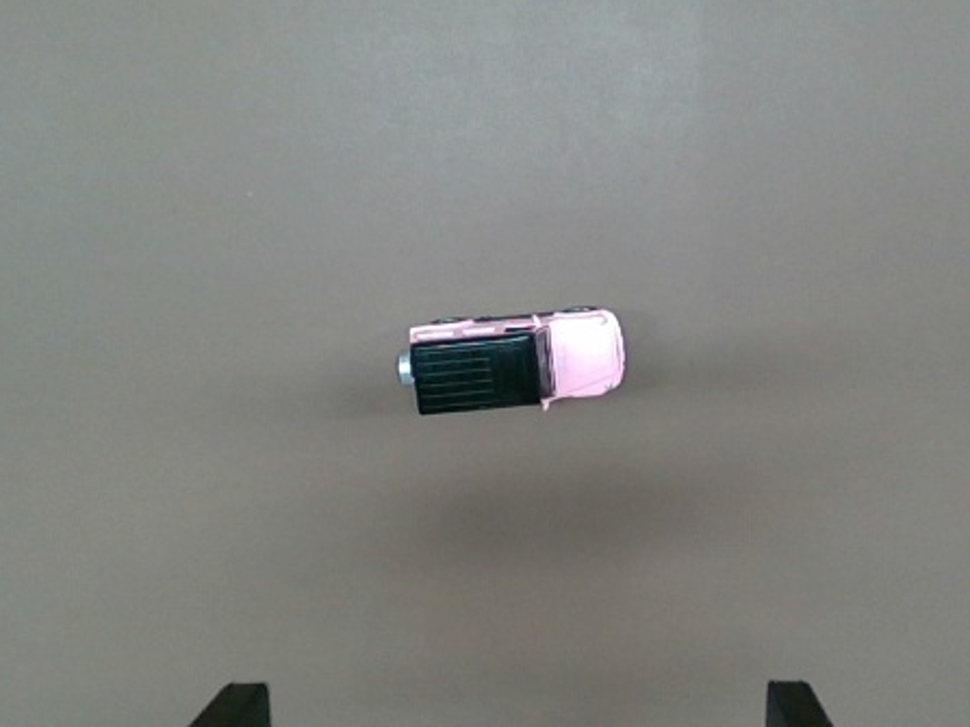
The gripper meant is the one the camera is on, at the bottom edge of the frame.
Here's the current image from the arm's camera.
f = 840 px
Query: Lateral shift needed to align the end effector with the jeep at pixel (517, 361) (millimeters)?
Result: 21 mm left
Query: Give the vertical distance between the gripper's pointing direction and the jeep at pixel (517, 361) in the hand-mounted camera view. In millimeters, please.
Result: 46 mm up
